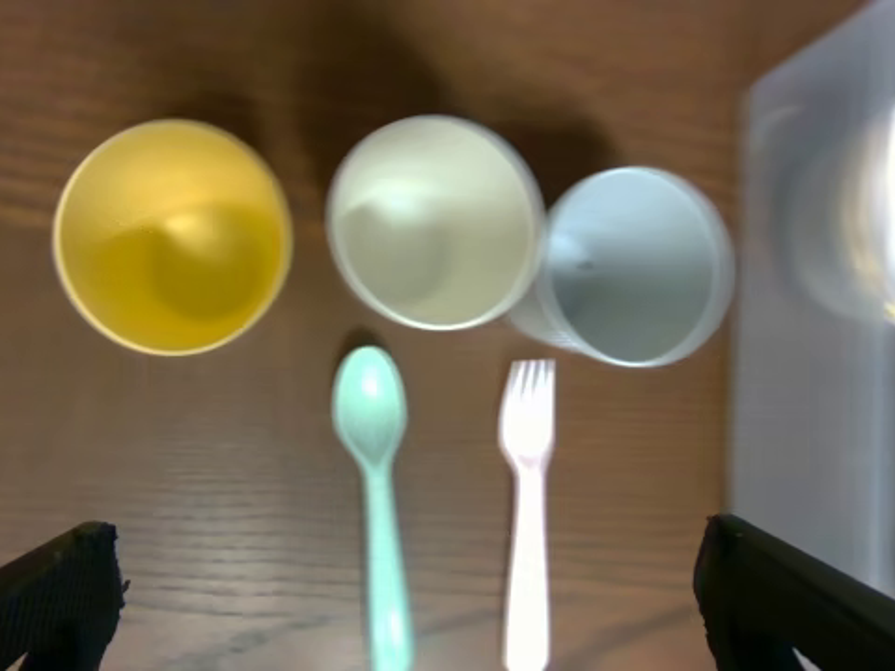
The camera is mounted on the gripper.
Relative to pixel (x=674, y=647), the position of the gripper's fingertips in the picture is higher.
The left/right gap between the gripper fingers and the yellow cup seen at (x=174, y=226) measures 10.1 cm to the left.
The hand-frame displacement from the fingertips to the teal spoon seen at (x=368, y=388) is 1.2 cm to the left, 7.5 cm down and 17.5 cm forward.
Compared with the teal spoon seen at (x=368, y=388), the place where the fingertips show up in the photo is lower.
